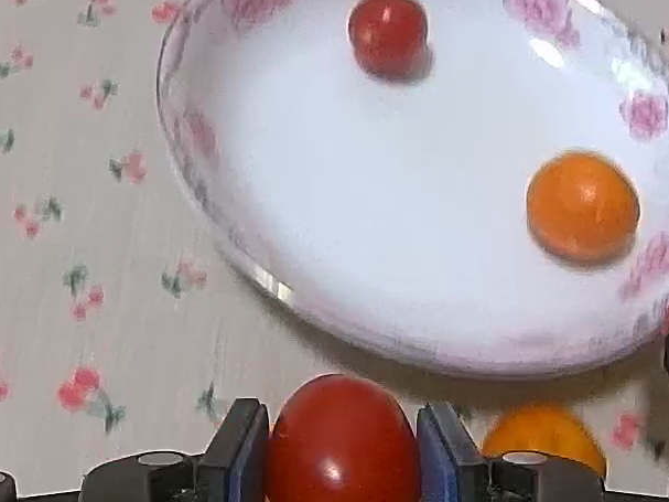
Before the grasp: does the orange at column 580, row 201 fit within a 0.09m grip aperture?
Answer:
yes
Taking depth into account, what's the distance between the orange at column 580, row 201 and the white floral plate at column 365, row 201? Measure in meters.
Answer:
About 0.067m, straight-line.
hey which is further back, the red tomato at column 341, row 460 or the white floral plate at column 365, row 201
Answer:
The white floral plate is further away.
